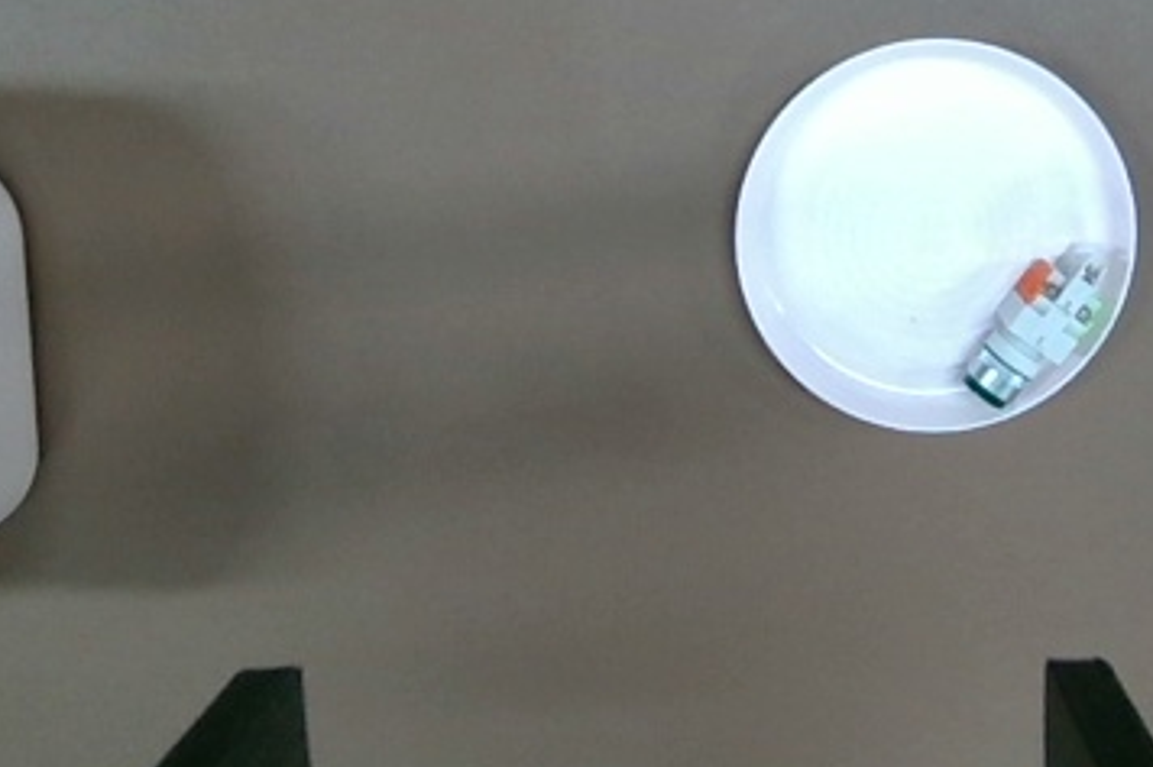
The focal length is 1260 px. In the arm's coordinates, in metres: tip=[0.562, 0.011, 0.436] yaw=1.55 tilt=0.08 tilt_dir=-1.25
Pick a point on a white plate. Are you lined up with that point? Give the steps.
White plate: at (866, 211)
Spot straight below the gripper: (793, 226)
Error right in the image ≈ 0.035 m
Error up in the image ≈ 0.007 m
Image right, in the arm's axes = (cos(yaw), sin(yaw)) = (cos(1.55), sin(1.55)) = (0.021, 1.000)
Image up, in the arm's axes = (-sin(yaw), cos(yaw)) = (-1.000, 0.021)
Move = error right × image right + error up × image up = 0.035 × (0.021, 1.000) + 0.007 × (-1.000, 0.021) = (-0.006, 0.035) m
New position = tip + move = (0.562, 0.011) + (-0.006, 0.035) = (0.556, 0.046) m
Length of the move = √((-0.006)² + 0.035²) = 0.036 m
Lined up (within 0.02 m)? 0.036 ≥ 0.02, so no
